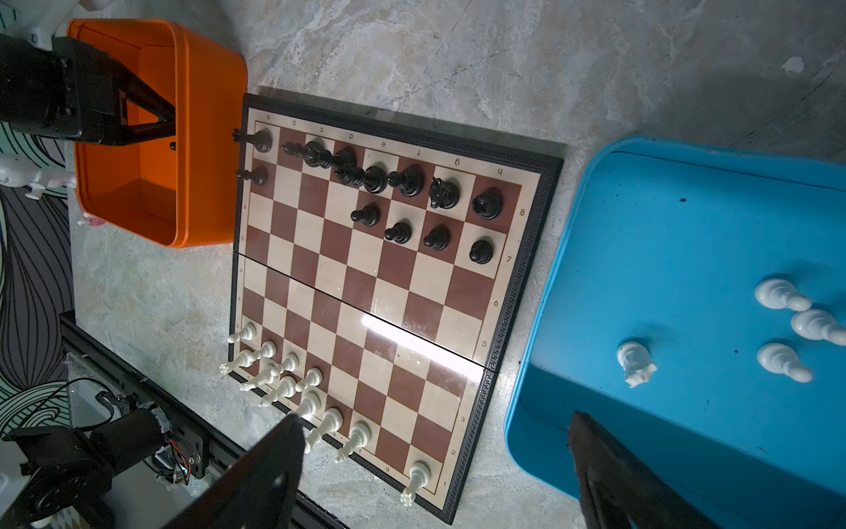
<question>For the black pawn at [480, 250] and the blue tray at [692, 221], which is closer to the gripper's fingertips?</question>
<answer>the black pawn</answer>
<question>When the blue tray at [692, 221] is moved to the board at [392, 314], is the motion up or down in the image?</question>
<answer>down</answer>
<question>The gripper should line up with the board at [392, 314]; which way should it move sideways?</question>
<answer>left</answer>
